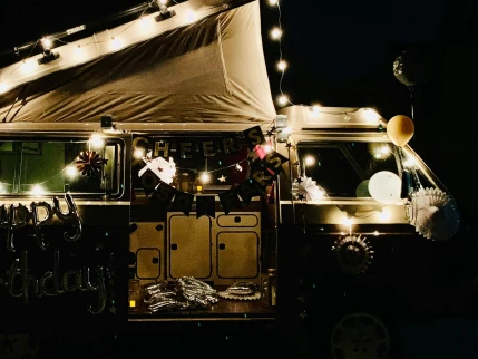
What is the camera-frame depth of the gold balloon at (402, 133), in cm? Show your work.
Edge pixels: (400, 114), (400, 147)
Actual size across the view ≈ 31.2 cm
Apparent size = 147 - 114 = 33 px
Focal length ≈ 610 px
Depth = focal length * actual size / apparent size = 610 * 31.2 / 33 = 576.7 cm
